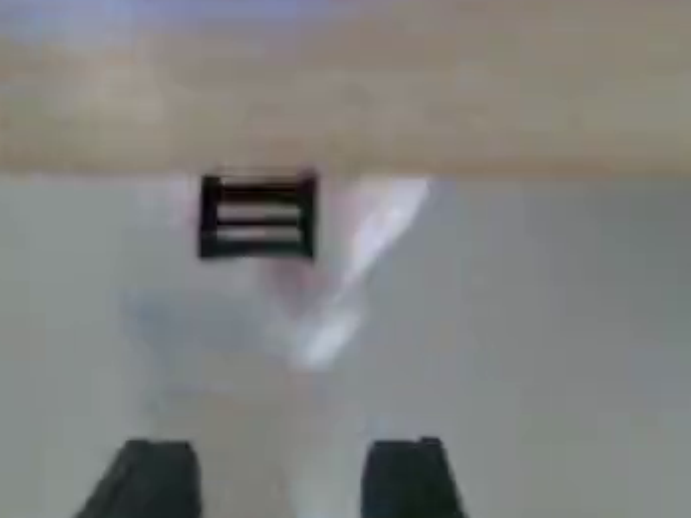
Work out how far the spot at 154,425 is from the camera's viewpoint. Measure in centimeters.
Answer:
Close to 53.3 cm.
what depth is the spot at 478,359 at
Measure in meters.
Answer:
Estimated at 0.496 m.
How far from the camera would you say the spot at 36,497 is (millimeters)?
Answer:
It's roughly 576 mm from the lens.
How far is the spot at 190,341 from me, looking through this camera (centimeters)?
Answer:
Depth: 49.1 cm.
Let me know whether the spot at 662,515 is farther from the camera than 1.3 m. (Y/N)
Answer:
N
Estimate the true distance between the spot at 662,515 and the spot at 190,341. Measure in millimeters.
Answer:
Roughly 368 mm.
